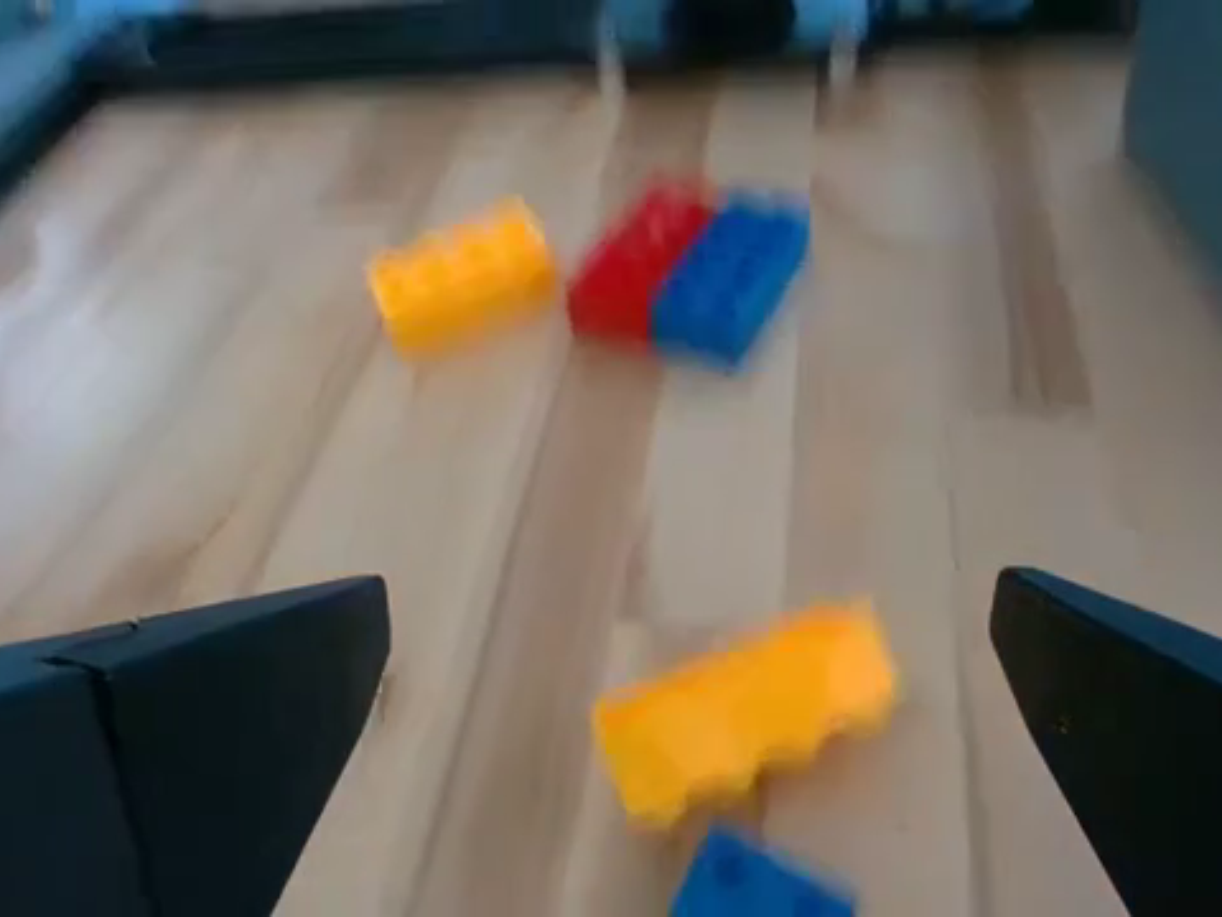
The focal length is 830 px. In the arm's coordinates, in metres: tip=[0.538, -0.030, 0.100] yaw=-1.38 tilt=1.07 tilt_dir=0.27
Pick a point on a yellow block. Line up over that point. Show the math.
Yellow block: pixel (747, 709)
Where the gripper would land: (716, 815)
Gap right in the picture ≈ 0.008 m
Gap up in the picture ≈ 0.021 m
Picture right, in the arm's axes = (cos(yaw), sin(yaw)) = (cos(-1.38), sin(-1.38)) = (0.190, -0.982)
Picture up, in the arm's axes = (-sin(yaw), cos(yaw)) = (0.982, 0.190)
Move = gap right * picture right + gap up * picture up = 0.008 * (0.190, -0.982) + 0.021 * (0.982, 0.190) = (0.022, -0.004) m
Target = tip + move = (0.538, -0.030) + (0.022, -0.004) = (0.560, -0.034) m
Distance to move = sqrt(0.022^2 + (-0.004)^2) = 0.022 m
Lined up before moving (within 0.02 m)? 0.022 >= 0.02, so no
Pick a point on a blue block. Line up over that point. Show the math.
Blue block: pixel (731, 276)
Where the gripper would land: (716, 815)
Gap right in the picture ≈ 0.018 m
Gap up in the picture ≈ 0.168 m
Picture right, in the arm's axes = (cos(yaw), sin(yaw)) = (cos(-1.38), sin(-1.38)) = (0.190, -0.982)
Picture up, in the arm's axes = (-sin(yaw), cos(yaw)) = (0.982, 0.190)
Move = gap right * picture right + gap up * picture up = 0.018 * (0.190, -0.982) + 0.168 * (0.982, 0.190) = (0.168, 0.014) m
Target = tip + move = (0.538, -0.030) + (0.168, 0.014) = (0.706, -0.016) m
Distance to move = sqrt(0.168^2 + 0.014^2) = 0.169 m
Lined up before moving (within 0.02 m)? 0.169 >= 0.02, so no
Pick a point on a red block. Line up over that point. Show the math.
Red block: pixel (632, 255)
Where the gripper would land: (716, 815)
Gap right in the picture ≈ -0.014 m
Gap up in the picture ≈ 0.184 m
Picture right, in the arm's axes = (cos(yaw), sin(yaw)) = (cos(-1.38), sin(-1.38)) = (0.190, -0.982)
Picture up, in the arm's axes = (-sin(yaw), cos(yaw)) = (0.982, 0.190)
Move = gap right * picture right + gap up * picture up = -0.014 * (0.190, -0.982) + 0.184 * (0.982, 0.190) = (0.178, 0.049) m
Target = tip + move = (0.538, -0.030) + (0.178, 0.049) = (0.716, 0.019) m
Distance to move = sqrt(0.178^2 + 0.049^2) = 0.185 m
Lined up before moving (within 0.02 m)? 0.185 >= 0.02, so no
